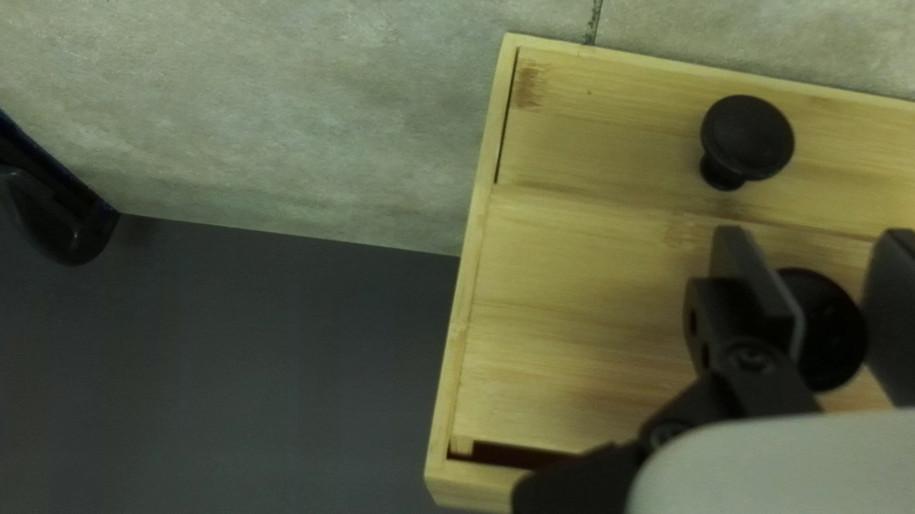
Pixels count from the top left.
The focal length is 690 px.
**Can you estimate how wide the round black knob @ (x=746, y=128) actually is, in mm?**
28 millimetres

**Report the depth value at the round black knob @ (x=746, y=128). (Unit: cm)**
21.5 centimetres

